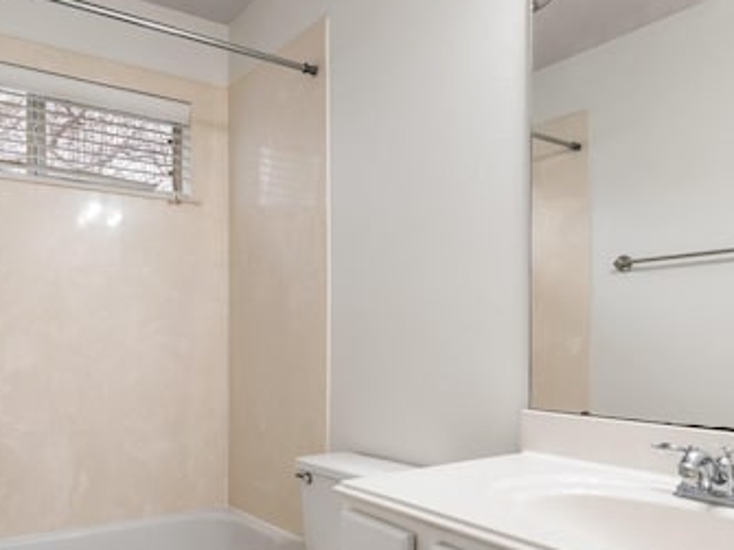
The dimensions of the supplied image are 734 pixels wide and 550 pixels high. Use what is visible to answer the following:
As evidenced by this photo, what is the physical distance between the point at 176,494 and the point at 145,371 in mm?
529

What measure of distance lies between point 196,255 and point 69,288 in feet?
1.76

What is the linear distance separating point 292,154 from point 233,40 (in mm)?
818

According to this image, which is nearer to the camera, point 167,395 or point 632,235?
point 632,235

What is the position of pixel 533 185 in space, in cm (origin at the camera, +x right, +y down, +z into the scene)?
(38, -20, 147)

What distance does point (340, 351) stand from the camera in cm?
204

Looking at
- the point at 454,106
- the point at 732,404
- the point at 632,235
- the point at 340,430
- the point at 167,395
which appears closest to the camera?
the point at 732,404

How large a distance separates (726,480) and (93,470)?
2106mm

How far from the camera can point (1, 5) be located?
2263 mm

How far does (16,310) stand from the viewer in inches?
85.5

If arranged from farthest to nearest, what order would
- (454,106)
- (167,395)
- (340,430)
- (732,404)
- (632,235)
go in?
(167,395) → (340,430) → (454,106) → (632,235) → (732,404)

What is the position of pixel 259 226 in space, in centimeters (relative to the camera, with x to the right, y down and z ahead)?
(-44, -19, 250)

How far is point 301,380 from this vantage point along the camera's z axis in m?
2.21

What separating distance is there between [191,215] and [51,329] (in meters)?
0.73

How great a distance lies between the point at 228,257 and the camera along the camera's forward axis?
270 centimetres

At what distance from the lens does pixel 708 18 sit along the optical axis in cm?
125

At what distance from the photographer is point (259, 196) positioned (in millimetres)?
2505

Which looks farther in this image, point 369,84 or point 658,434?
point 369,84

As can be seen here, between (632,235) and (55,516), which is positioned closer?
(632,235)

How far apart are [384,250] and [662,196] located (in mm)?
801

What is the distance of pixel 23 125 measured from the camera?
7.45ft

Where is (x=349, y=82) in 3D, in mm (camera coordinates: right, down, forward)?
(-62, -612, 2058)

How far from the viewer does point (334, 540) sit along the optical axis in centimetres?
170
